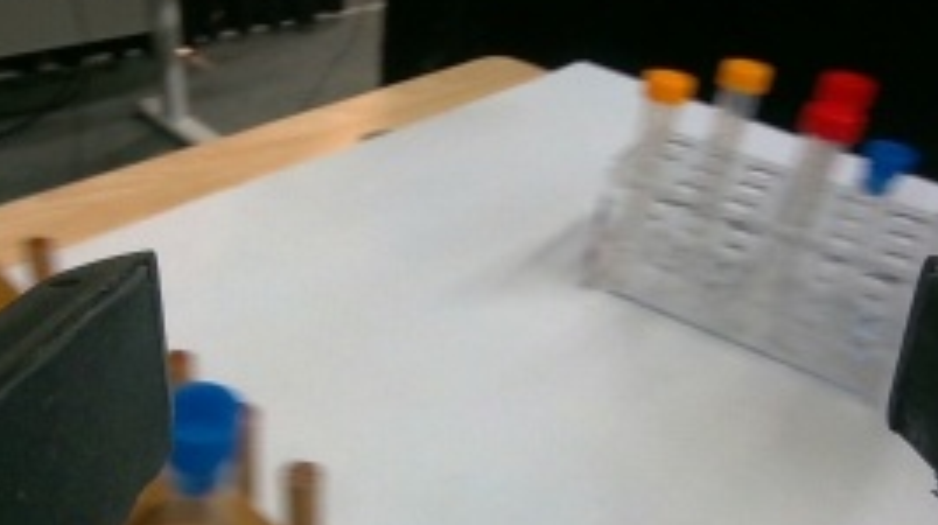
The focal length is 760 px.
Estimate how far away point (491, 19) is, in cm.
162.6
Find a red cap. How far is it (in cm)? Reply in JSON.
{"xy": [831, 120], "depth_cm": 32.1}
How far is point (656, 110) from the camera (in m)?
0.359
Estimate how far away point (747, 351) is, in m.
0.384
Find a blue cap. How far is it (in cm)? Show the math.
Position in the image: (208, 404)
Edges: (201, 492), (208, 384)
Span in pixels = √((208 - 201)² + (492 - 384)²) = 108 px
Physical span ≈ 2.2 cm
Distance = focal length × physical span / span in pixels = 760 × 2.2 / 108 = 15.5 cm
